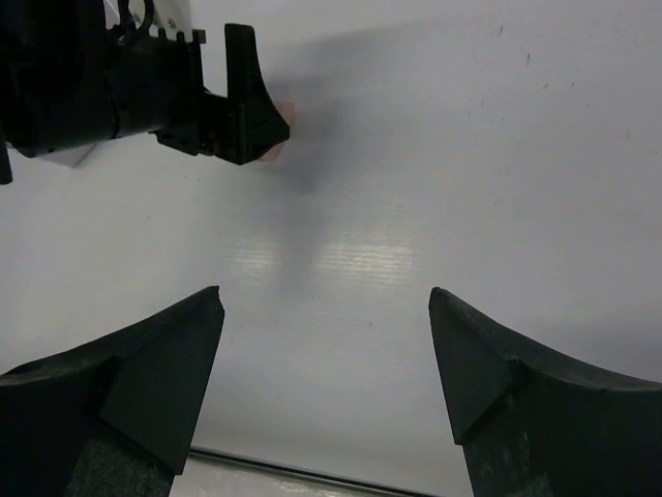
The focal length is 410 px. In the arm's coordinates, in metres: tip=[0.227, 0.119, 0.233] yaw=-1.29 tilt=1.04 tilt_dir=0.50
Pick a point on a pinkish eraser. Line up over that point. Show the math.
Pinkish eraser: at (291, 109)
Going straight down, the gripper lands at: (424, 299)
Error right in the image ≈ -0.129 m
Error up in the image ≈ 0.191 m
Image right, in the arm's axes = (cos(yaw), sin(yaw)) = (cos(-1.29), sin(-1.29)) = (0.277, -0.961)
Image up, in the arm's axes = (-sin(yaw), cos(yaw)) = (0.961, 0.277)
Move = error right × image right + error up × image up = -0.129 × (0.277, -0.961) + 0.191 × (0.961, 0.277) = (0.148, 0.177) m
New position = tip + move = (0.227, 0.119) + (0.148, 0.177) = (0.375, 0.296) m
Distance to move = √(0.148² + 0.177²) = 0.231 m
Lined up before moving (within 0.02 m)? 0.231 ≥ 0.02, so no
